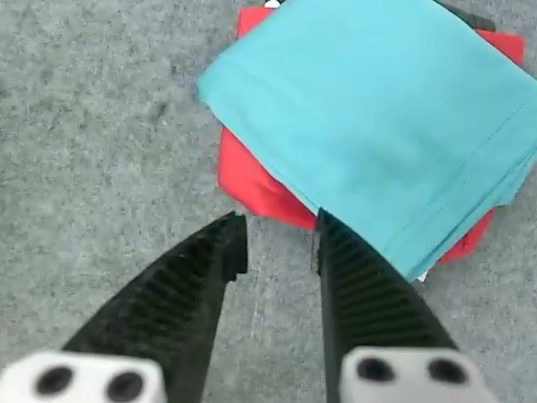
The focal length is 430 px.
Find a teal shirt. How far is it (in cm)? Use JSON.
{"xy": [386, 107], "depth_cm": 23.9}
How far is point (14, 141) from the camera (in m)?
0.284
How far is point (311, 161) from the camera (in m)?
0.226
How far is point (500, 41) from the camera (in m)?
0.264
